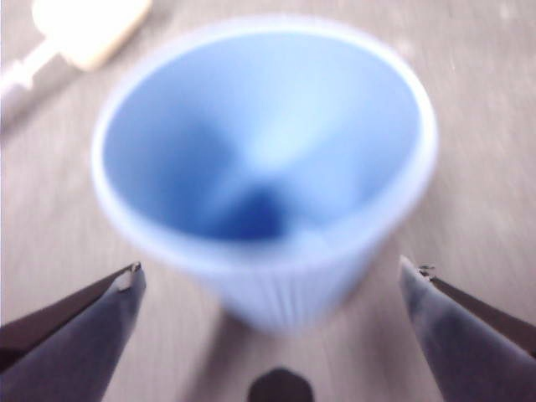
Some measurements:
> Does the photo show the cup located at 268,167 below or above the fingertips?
above
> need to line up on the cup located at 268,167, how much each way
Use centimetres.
0.2 to the left, 3.0 up
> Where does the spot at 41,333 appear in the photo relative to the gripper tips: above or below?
below
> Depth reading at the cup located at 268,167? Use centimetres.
14.9
